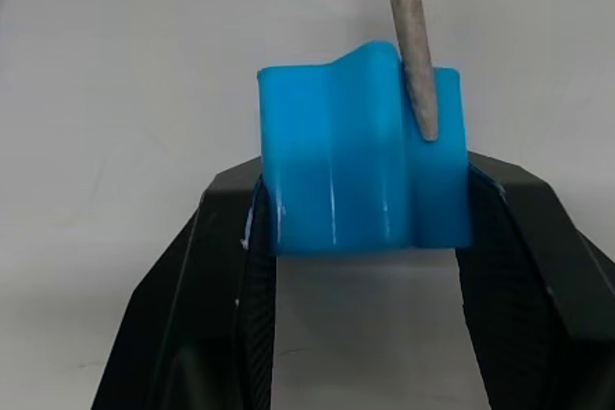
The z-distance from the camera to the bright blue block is 7.9 centimetres.
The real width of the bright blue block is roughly 3.2 centimetres.
